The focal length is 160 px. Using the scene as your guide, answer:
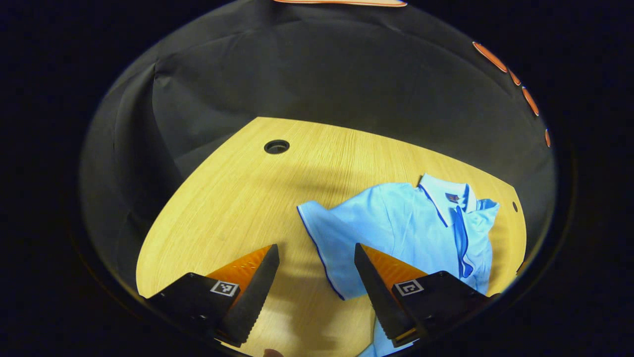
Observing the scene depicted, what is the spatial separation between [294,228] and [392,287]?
159mm

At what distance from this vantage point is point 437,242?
0.183 metres

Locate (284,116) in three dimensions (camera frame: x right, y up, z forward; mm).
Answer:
(-88, 199, 387)

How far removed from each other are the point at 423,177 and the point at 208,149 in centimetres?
55.4

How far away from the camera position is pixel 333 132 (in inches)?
14.77

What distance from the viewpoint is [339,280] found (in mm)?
149

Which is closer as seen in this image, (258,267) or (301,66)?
(258,267)

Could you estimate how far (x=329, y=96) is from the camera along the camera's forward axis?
304 mm

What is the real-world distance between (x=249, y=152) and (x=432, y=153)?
0.463 metres

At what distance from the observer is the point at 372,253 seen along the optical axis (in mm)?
123

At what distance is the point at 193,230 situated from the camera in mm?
186

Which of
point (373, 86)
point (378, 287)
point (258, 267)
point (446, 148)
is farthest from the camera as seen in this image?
point (446, 148)

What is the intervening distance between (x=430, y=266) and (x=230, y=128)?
0.574 metres

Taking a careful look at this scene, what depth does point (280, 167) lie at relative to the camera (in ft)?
0.955

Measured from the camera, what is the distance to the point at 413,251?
0.584ft

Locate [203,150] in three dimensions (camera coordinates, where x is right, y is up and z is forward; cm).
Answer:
(-32.9, 10.4, 36.9)

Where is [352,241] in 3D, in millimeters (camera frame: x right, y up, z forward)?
(46, -86, 185)

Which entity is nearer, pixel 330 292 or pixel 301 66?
pixel 330 292

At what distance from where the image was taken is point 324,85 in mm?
281

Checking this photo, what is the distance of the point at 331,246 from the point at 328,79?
0.343 metres

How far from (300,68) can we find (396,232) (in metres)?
0.389

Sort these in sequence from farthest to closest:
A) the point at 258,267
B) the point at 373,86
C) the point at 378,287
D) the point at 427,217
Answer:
the point at 373,86 → the point at 427,217 → the point at 258,267 → the point at 378,287
